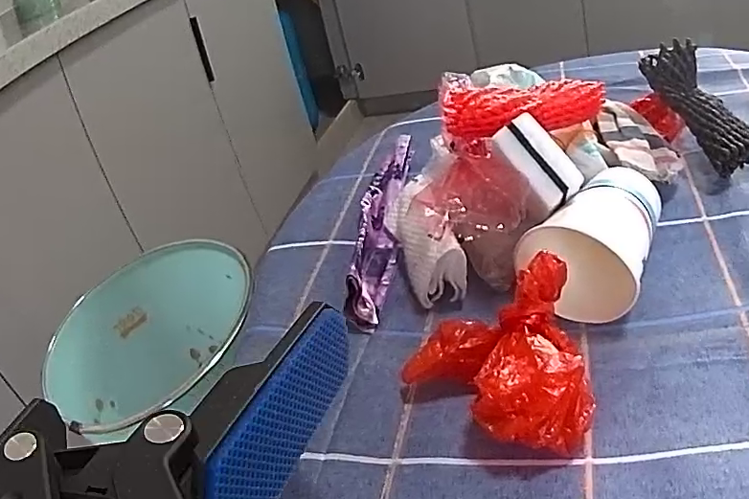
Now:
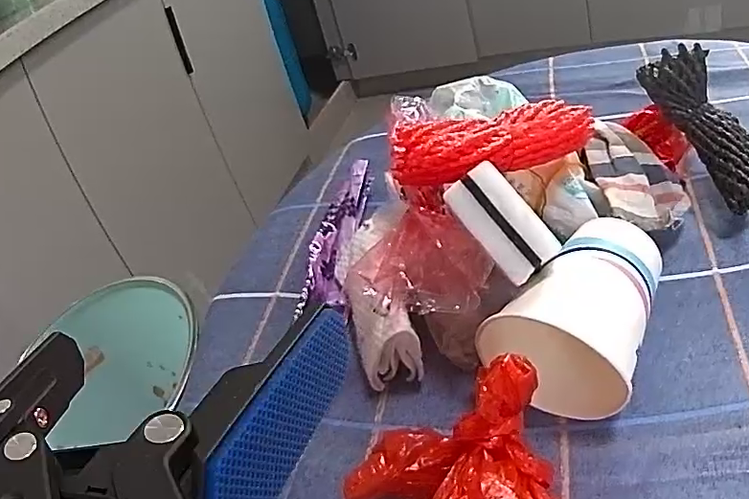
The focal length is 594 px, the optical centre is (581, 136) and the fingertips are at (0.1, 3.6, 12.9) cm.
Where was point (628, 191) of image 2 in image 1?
[633, 150]
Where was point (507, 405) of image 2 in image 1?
[544, 289]
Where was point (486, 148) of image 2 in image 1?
[523, 107]
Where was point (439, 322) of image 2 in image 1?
[479, 250]
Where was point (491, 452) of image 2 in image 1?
[530, 328]
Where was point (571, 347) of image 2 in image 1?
[594, 250]
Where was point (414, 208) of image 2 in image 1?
[463, 154]
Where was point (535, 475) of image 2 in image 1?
[565, 347]
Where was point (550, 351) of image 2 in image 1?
[577, 254]
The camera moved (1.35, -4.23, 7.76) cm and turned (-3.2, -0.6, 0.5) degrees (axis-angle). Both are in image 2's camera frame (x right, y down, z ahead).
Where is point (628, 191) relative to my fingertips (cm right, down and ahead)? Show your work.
In image 1: (633, 150)
Lens distortion: small
Corrected for the turn = (633, 150) rotated by (3.2, 0.6, -0.5) degrees = (639, 116)
Disparity in y = 116 - 191 = -75 px
Pixels from centre = 116 - 136 = -20 px
Depth = (focal length * move down - pixels from centre * move ahead) / disparity = (594 * (-4.23) - (-20) * 7.76) / (-75) = (-2512.62 - (-155.2)) / (-75) = -2357.42 / (-75) = 31.4 cm
Right of the camera = (x - centre x) * depth / focal length = (628 - 581) * 31.4 / 594 = 2.5 cm
Down from the camera = (y - centre y) * depth / focal length = (191 - 136) * 31.4 / 594 = 2.9 cm
Offset = (right, down, depth) - fingertips = (2.5, 2.9, 31.4) - (0.1, 3.6, 12.9) = (2.4, -0.7, 18.5) cm
Is that point where the fingertips would close? no
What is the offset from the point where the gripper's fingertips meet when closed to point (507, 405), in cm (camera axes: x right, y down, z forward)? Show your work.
In image 1: (544, 289)
Lens distortion: too large to triangulate
Estimated depth ~ 20.3 cm
Right of the camera ~ -2.7 cm
Down from the camera ~ 10.0 cm
Offset = (right, down, depth) - fingertips = (-2.7, 10.0, 20.3) - (0.1, 3.6, 12.9) = (-2.8, 6.4, 7.4) cm
Is that point where the fingertips would close? no
